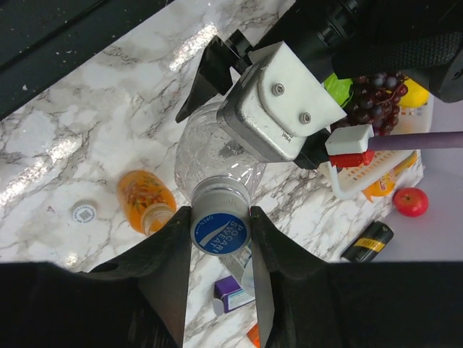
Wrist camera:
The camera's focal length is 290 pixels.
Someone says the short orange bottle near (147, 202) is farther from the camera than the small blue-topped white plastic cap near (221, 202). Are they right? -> yes
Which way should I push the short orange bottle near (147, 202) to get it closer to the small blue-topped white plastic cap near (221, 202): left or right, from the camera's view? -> right
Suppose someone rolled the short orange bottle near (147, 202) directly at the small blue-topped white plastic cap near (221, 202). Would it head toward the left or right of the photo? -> right
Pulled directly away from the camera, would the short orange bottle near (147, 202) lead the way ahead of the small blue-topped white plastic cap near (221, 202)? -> yes
